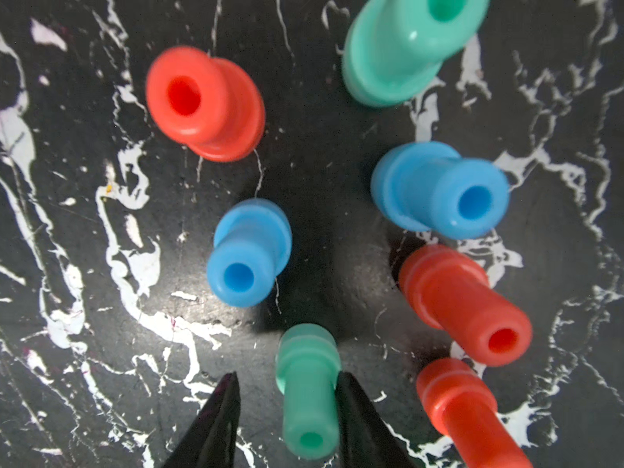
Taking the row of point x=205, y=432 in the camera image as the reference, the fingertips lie above it.
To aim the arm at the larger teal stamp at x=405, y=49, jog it 2 cm to the right and 10 cm up.
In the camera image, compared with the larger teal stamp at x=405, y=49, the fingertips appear lower.
